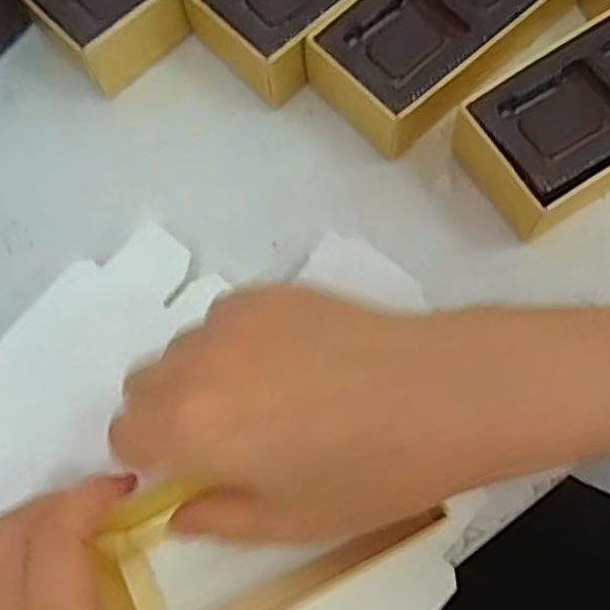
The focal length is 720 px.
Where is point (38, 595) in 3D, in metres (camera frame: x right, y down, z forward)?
(-0.080, 0.087, 0.205)

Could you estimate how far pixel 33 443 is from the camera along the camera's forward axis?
276 millimetres

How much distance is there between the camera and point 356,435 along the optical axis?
0.608 feet

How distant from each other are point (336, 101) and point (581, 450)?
0.676 ft

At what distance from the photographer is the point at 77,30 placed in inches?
13.25

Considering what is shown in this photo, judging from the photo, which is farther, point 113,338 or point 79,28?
point 79,28

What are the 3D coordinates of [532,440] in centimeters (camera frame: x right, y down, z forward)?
(6.1, 3.7, 18.8)

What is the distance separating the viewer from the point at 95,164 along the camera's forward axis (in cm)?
33.0

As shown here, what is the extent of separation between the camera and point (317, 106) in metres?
0.339

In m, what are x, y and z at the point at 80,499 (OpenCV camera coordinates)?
(-0.070, 0.062, 0.218)

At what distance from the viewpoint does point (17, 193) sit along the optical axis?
0.332m

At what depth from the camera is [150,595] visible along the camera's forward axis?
0.817 ft

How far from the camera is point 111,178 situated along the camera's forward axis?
32.6cm

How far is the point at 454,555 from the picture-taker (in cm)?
26.2

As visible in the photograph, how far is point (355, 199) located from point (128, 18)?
0.121 meters

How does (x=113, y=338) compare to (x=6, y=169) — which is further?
(x=6, y=169)

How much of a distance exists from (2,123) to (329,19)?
156 mm

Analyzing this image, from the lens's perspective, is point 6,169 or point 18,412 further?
point 6,169

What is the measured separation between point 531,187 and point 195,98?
0.506 ft

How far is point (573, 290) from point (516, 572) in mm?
193

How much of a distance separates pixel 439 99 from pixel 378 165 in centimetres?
3.9
